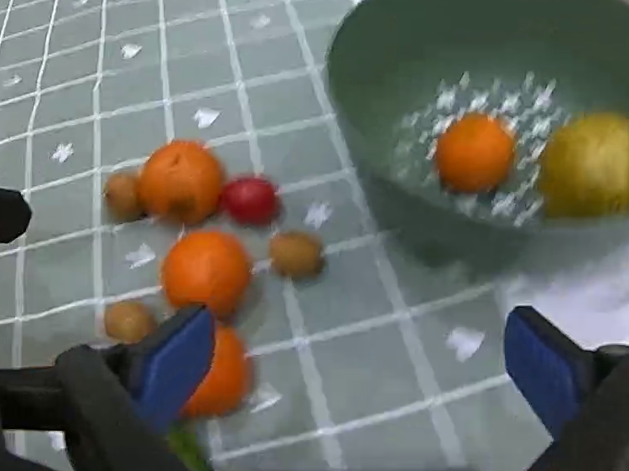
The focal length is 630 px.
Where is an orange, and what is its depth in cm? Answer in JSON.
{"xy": [475, 152], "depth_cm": 32.2}
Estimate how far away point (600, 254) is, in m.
0.268
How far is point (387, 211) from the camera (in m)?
0.294
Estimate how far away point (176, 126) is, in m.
0.388
